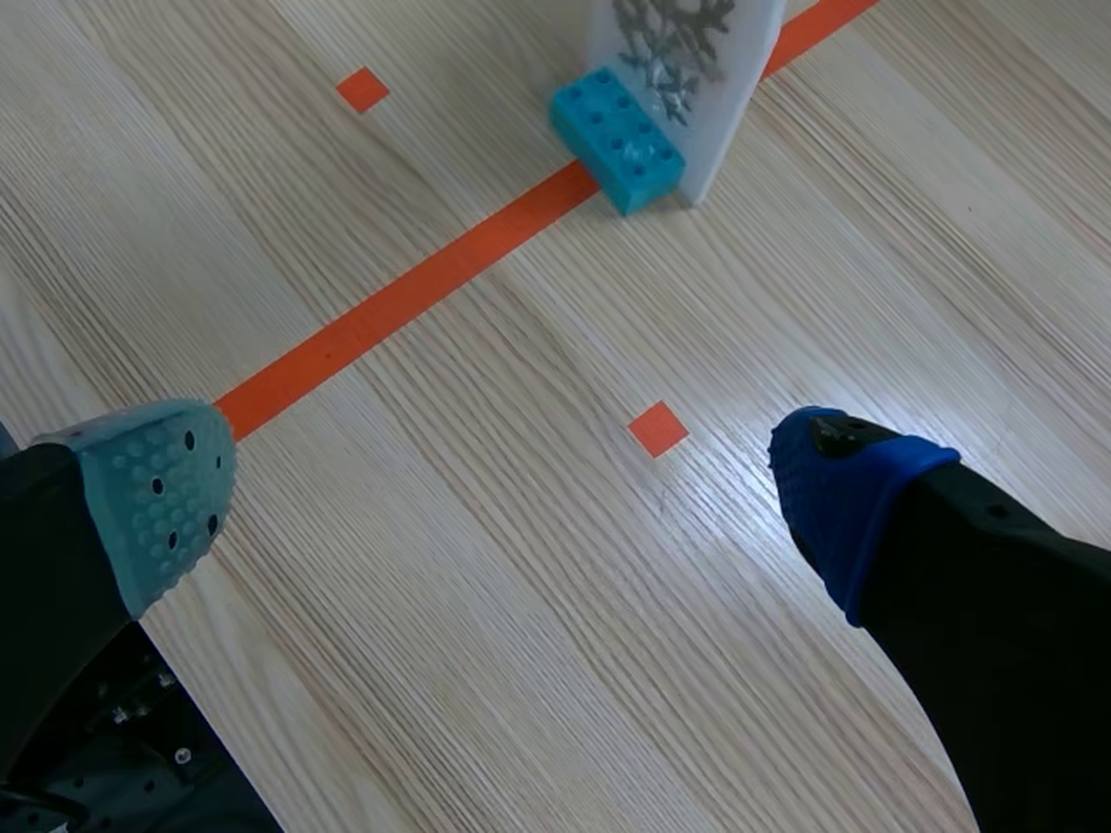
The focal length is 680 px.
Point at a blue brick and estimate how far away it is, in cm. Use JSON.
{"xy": [599, 120], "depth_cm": 31.4}
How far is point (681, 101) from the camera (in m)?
0.289
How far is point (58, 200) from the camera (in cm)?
30.0
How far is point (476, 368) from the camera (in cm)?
30.0
